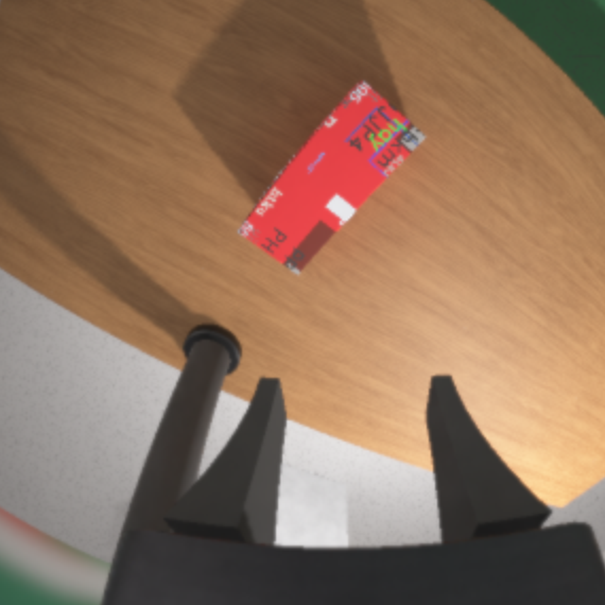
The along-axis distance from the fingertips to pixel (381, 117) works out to 28.0cm.
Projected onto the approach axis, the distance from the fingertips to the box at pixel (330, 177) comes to 27.9cm.
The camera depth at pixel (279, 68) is 36.2cm.
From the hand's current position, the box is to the left.
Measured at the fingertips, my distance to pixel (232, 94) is 39.9cm.
